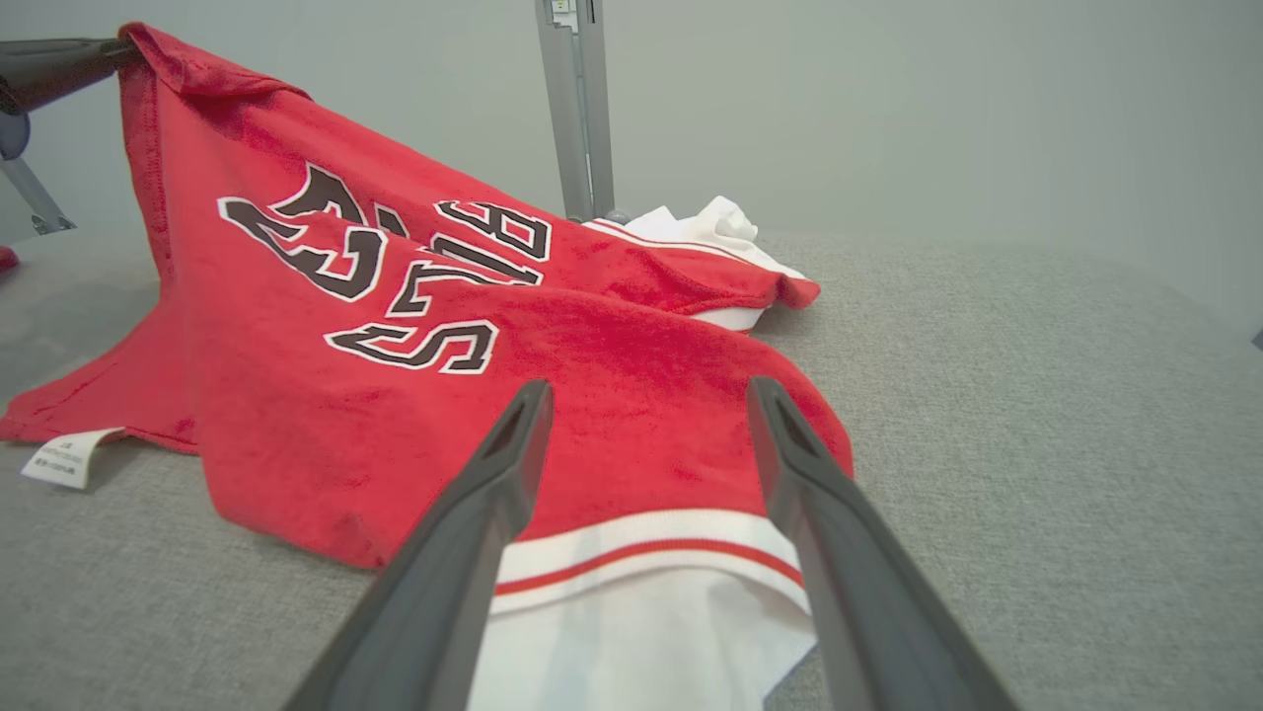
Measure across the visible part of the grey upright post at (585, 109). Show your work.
True size ≈ 5.7 cm
Edges: (551, 113), (608, 107)
Apparent size = sqrt((608 - 551)^2 + (113 - 107)^2) = 57 px
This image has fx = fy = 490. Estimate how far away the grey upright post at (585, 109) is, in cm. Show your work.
Distance = focal length * true size / apparent size = 490 * 5.7 / 57 = 49.0 cm
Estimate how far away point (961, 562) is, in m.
0.159
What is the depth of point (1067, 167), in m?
0.462
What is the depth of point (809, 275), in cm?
29.7
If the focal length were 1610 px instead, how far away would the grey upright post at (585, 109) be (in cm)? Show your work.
Distance = focal length * true size / apparent size = 1610 * 5.7 / 57 = 161.0 cm
